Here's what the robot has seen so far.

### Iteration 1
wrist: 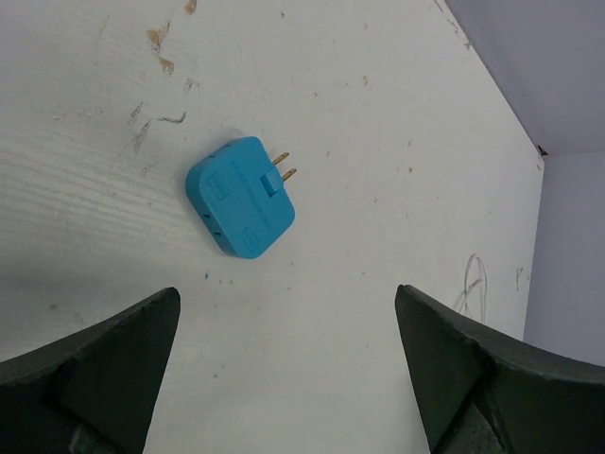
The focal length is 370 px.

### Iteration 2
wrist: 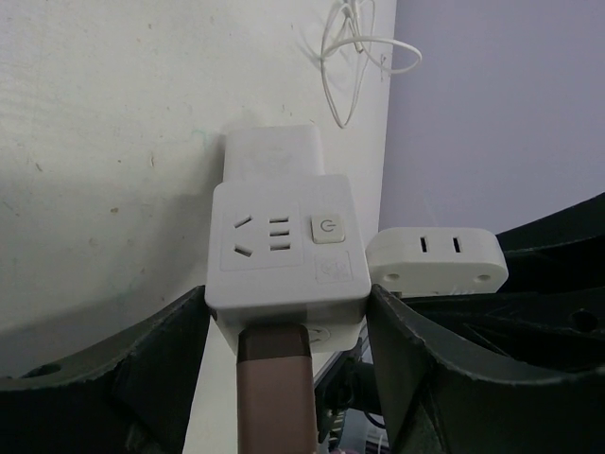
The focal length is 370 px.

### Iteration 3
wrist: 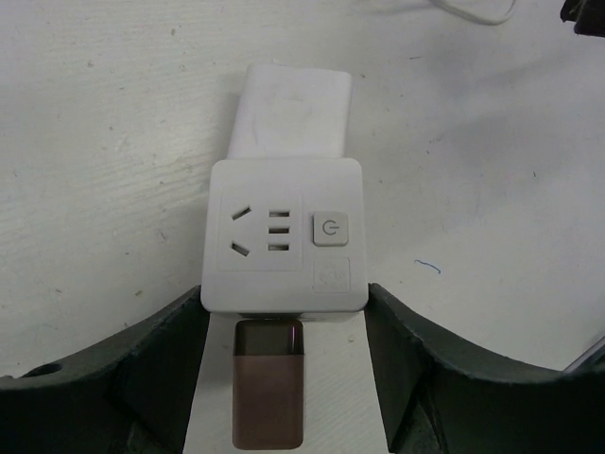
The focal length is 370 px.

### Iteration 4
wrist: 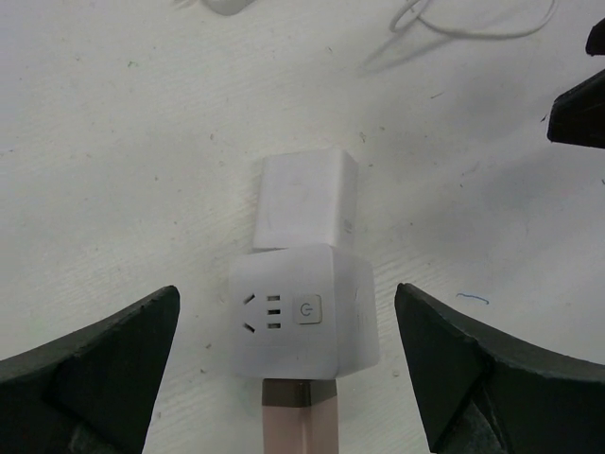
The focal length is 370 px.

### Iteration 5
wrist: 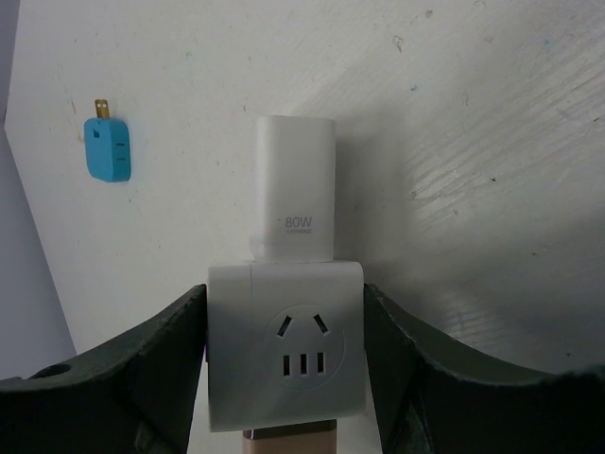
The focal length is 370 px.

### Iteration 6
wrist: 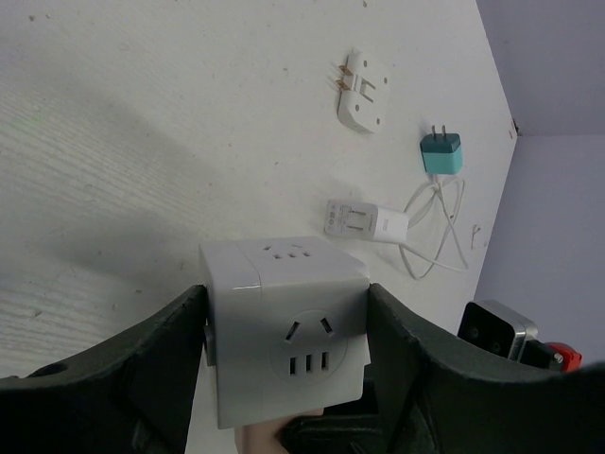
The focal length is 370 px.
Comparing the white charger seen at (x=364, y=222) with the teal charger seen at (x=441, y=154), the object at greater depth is the teal charger.
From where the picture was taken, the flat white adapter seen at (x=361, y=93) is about 0.330 metres away.
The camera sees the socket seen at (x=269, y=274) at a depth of 0.128 metres.
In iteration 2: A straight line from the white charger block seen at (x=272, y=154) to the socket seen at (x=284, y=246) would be 0.068 metres long.
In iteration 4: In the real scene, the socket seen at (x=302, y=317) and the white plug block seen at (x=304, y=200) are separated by 0.064 metres, point to point.
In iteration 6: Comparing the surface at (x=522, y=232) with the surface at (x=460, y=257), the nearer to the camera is the surface at (x=460, y=257).
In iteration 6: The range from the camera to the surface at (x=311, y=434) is 0.168 metres.
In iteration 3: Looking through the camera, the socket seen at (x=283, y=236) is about 0.133 metres away.
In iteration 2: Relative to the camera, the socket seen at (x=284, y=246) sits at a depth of 0.139 metres.
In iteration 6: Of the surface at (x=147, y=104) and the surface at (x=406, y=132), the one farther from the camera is the surface at (x=406, y=132).
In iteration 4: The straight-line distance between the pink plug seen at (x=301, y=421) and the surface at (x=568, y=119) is 0.157 metres.
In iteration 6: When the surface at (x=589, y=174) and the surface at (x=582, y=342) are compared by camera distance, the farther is the surface at (x=589, y=174).
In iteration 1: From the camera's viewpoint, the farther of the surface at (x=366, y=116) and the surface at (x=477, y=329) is the surface at (x=366, y=116).
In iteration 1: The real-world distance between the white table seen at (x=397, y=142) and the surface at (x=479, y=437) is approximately 0.313 metres.
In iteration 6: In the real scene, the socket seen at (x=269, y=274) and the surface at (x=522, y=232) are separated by 0.756 metres, point to point.
